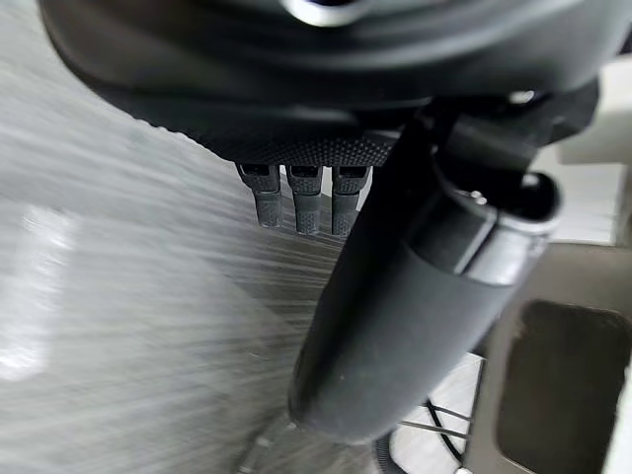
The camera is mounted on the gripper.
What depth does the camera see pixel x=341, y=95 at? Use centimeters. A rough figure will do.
Pixel x=341, y=95 appears at a camera distance of 5 centimeters.

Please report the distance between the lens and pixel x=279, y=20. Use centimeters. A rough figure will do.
Along the camera's viewing axis, pixel x=279, y=20 is 4 centimeters out.

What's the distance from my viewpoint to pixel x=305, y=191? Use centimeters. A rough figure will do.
The estimated depth of pixel x=305, y=191 from the camera is 15 centimeters.

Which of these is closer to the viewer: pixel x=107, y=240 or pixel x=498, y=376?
Pixel x=107, y=240 and pixel x=498, y=376 differ in depth, and the closer of them is pixel x=498, y=376.

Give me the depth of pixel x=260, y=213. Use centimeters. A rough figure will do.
Measured from the camera, pixel x=260, y=213 is 17 centimeters away.

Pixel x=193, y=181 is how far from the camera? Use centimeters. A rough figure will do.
The camera is separated from pixel x=193, y=181 by 63 centimeters.

